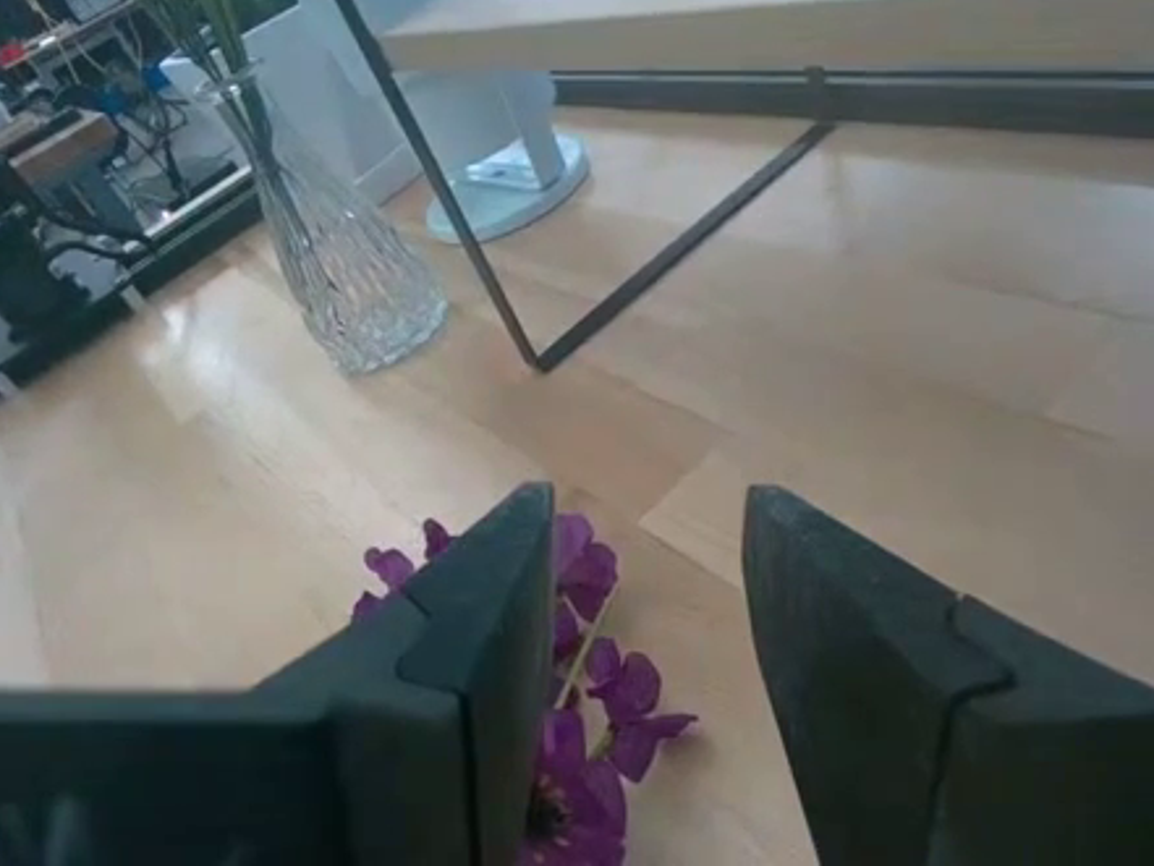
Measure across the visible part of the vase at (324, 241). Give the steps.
True span ≈ 15.1 cm
Edge pixels: (205, 87), (410, 352)
Span in pixels = √((410 − 205)² + (352 − 87)²) = 335 px
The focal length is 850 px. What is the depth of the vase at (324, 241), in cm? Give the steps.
Distance from the camera = focal length × true span / span in pixels = 850 × 15.1 / 335 = 38.3 cm
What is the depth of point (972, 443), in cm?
24.4
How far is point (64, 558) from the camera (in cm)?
40.0
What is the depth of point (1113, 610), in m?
0.192
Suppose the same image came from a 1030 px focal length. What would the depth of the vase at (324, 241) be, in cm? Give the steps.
Distance from the camera = focal length × true span / span in pixels = 1030 × 15.1 / 335 = 46.4 cm
